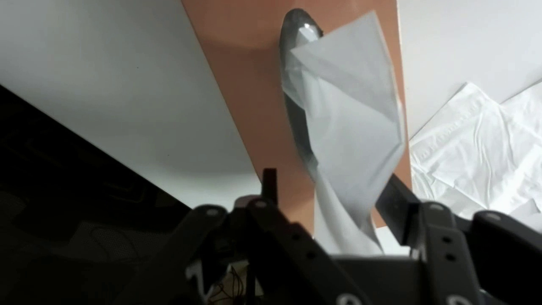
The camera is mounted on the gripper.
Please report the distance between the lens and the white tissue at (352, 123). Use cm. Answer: Depth: 15.2 centimetres.
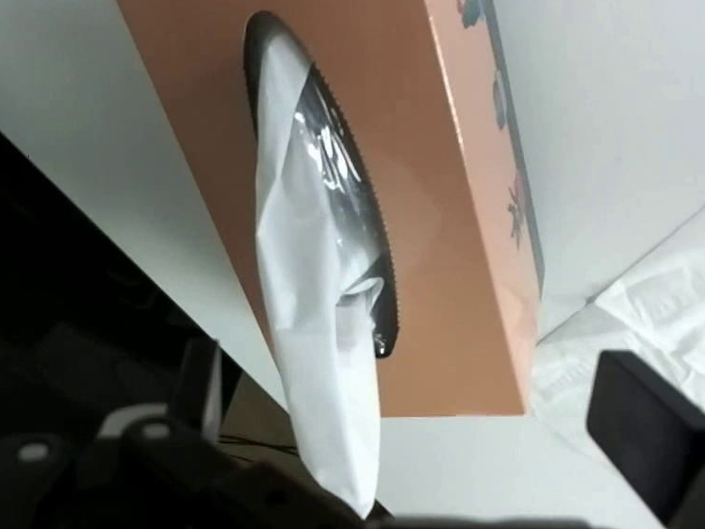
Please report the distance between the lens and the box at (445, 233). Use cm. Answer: Depth: 27.7 centimetres.
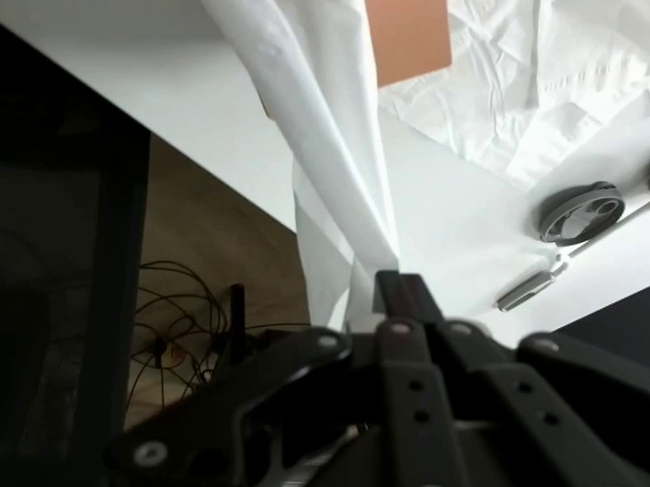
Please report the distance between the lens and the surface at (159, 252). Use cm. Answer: Depth: 161.5 centimetres.
